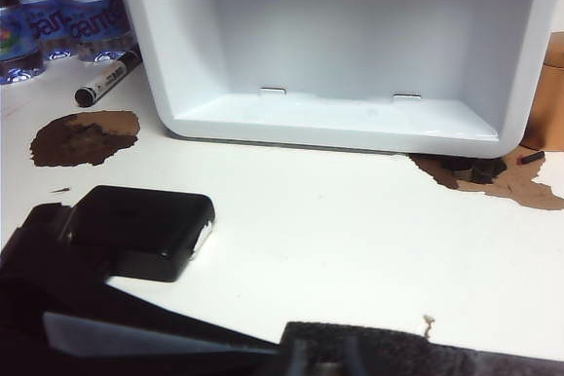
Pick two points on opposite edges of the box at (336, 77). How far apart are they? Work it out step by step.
Real size ≈ 24.2 cm
Edge pixels: (148, 77), (538, 77)
Apparent size = 538 - 148 = 390 px
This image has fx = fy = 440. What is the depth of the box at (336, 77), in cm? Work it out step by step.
Depth = focal length * real size / apparent size = 440 * 24.2 / 390 = 27.3 cm
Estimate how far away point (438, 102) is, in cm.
30.7
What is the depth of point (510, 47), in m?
0.248
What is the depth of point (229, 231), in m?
0.241
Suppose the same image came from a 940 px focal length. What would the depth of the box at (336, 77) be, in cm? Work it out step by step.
Depth = focal length * real size / apparent size = 940 * 24.2 / 390 = 58.3 cm
